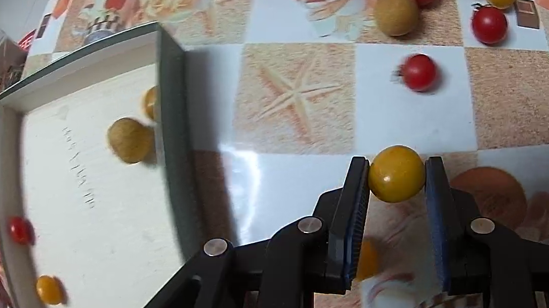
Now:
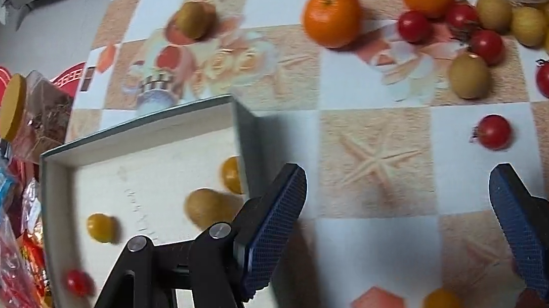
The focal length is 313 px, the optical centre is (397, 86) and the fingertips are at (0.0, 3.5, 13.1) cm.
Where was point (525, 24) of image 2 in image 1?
out of view
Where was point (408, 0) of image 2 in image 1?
out of view
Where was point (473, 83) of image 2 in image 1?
[401, 20]
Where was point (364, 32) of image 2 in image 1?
out of view
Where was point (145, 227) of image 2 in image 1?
[77, 165]
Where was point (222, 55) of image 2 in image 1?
out of view
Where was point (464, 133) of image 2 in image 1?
[389, 71]
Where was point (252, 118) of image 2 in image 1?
[180, 52]
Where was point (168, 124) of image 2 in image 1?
[101, 58]
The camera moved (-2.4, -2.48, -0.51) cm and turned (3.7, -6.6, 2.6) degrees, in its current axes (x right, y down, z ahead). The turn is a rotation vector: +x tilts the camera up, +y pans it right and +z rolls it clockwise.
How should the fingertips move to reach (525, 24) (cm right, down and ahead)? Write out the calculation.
Same point in image 1: out of view, so can't triangulate
Depth by eye ≈ 19.0 cm
Right of the camera ≈ 8.4 cm
Down from the camera ≈ -4.1 cm
From the fingertips = (right, down, depth) − fingertips = (8.4, -4.1, 19.0) − (0.0, 3.5, 13.1) = (8.4, -7.6, 5.9) cm
Between the fingers? no
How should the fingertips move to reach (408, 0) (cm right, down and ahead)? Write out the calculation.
Same point in image 1: out of view, so can't triangulate
Depth by eye ≈ 19.8 cm
Right of the camera ≈ 0.7 cm
Down from the camera ≈ -5.6 cm
From the fingertips = (right, down, depth) − fingertips = (0.7, -5.6, 19.8) − (0.0, 3.5, 13.1) = (0.7, -9.1, 6.7) cm
Between the fingers? no
